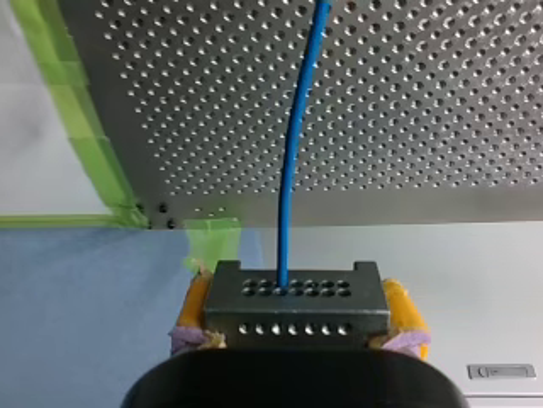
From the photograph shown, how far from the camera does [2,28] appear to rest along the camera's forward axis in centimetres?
46.6

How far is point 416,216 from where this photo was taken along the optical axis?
23.47 inches

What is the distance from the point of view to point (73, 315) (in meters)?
0.815

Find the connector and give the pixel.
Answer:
(297, 301)

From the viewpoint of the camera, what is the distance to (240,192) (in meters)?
0.594

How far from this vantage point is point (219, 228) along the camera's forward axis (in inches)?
25.42

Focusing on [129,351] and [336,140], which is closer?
[336,140]

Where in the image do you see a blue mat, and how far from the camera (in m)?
[38,323], 0.822 m

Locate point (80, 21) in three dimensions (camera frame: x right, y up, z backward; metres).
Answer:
(-0.164, 0.156, -0.452)

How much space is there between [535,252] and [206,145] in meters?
0.536

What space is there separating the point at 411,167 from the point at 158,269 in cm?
41.4

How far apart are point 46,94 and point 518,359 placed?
2.929 ft

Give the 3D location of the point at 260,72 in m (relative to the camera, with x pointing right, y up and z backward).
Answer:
(-0.010, 0.120, -0.470)

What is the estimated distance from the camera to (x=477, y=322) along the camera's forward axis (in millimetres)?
918

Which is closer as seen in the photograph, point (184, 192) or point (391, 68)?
point (391, 68)

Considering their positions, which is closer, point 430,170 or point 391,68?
point 391,68

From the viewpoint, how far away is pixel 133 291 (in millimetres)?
792

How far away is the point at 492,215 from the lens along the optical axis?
0.583 meters

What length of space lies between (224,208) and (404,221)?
216 mm
